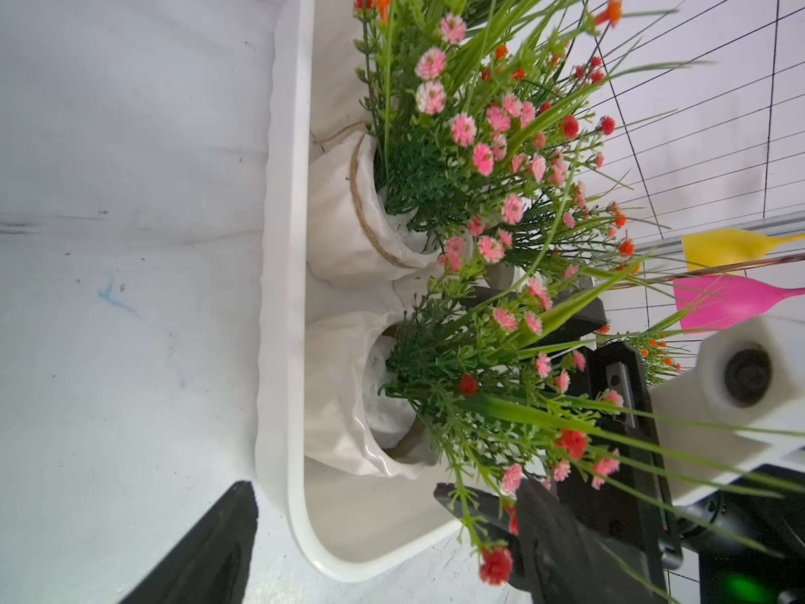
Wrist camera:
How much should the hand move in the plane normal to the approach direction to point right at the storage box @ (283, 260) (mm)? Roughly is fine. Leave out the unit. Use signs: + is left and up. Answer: [44, 34]
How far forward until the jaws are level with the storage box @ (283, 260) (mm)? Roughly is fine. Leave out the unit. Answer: 84
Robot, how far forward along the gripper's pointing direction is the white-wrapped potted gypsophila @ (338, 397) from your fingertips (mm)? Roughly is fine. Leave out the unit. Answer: 64
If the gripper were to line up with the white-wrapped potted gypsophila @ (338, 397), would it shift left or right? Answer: left
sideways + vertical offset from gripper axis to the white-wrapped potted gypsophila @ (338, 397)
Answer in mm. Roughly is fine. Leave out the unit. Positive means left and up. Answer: [20, -23]
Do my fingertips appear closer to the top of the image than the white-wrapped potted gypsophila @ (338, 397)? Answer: no
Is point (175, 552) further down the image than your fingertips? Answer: yes
